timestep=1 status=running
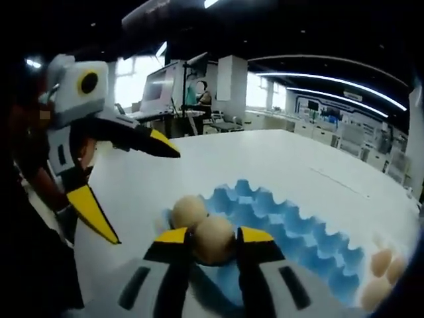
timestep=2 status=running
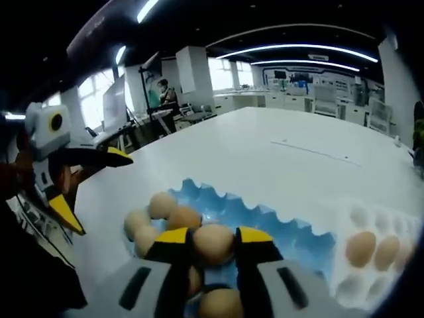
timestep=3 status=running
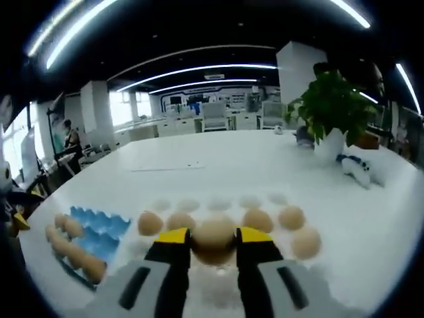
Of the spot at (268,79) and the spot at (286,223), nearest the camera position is the spot at (286,223).
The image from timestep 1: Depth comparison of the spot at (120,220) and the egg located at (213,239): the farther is the spot at (120,220).
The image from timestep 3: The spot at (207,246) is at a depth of 9 centimeters.
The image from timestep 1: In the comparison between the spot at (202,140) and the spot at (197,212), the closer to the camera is the spot at (197,212).
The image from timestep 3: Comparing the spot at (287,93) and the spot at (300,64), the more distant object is the spot at (287,93).
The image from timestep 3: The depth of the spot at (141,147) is 80 centimeters.
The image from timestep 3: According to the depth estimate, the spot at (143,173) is 44 centimeters from the camera.
